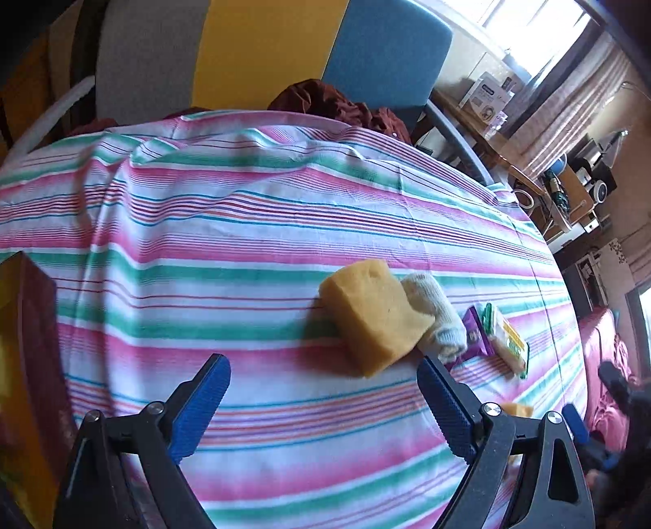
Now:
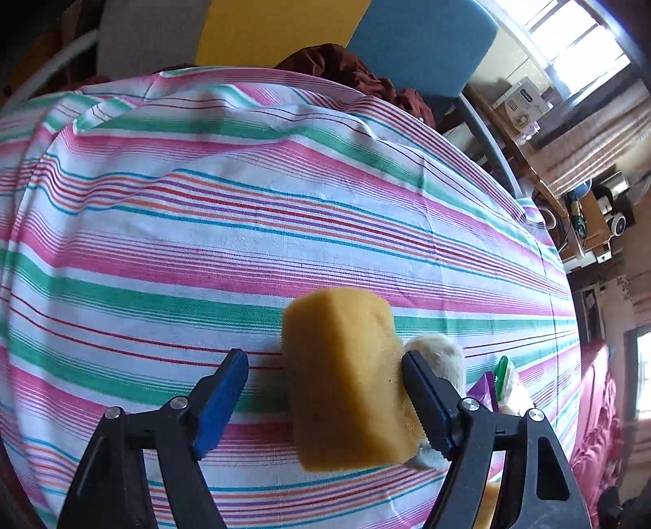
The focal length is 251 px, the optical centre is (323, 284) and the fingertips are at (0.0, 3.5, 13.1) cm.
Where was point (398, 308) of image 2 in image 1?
[395, 269]
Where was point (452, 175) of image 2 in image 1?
[424, 176]
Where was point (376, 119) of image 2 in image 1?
[360, 143]
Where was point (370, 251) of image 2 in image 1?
[371, 234]
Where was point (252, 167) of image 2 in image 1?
[286, 187]
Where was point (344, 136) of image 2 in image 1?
[342, 160]
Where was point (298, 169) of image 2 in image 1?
[316, 186]
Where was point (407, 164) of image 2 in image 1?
[388, 173]
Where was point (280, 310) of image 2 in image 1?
[322, 272]
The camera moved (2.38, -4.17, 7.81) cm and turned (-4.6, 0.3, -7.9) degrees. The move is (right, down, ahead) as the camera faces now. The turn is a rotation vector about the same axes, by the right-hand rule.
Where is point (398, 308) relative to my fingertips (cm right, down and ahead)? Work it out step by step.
Match in image 1: (395, 269)
Lens distortion: small
Corrected for the turn = (395, 269) rotated by (4.6, -0.3, 7.9) degrees = (397, 259)
Parallax in y = 259 - 308 = -49 px
Pixels from centre = 259 - 284 = -25 px
Depth = (focal length * move down - pixels from centre * move ahead) / parallax = (251 * (-4.17) - (-25) * 7.81) / (-49) = (-1046.67 - (-195.25)) / (-49) = -851.42 / (-49) = 17.4 cm
Right of the camera = (x - centre x) * depth / focal length = (398 - 323) * 17.4 / 251 = 5.2 cm
Down from the camera = (y - centre y) * depth / focal length = (308 - 284) * 17.4 / 251 = 1.7 cm
From the fingertips = (right, down, depth) - fingertips = (5.2, 1.7, 17.4) - (0.0, 3.5, 13.1) = (5.2, -1.8, 4.3) cm
If I closed now, would that point be between the fingertips? no
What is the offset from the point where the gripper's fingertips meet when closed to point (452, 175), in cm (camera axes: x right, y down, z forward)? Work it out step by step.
Match in image 1: (424, 176)
Lens distortion: too large to triangulate
Depth ~ 24.1 cm
Right of the camera ~ 14.9 cm
Down from the camera ~ -12.5 cm
From the fingertips = (right, down, depth) - fingertips = (14.9, -12.5, 24.1) - (0.0, 3.5, 13.1) = (14.9, -16.0, 11.0) cm
If I closed now, would that point be between the fingertips? no
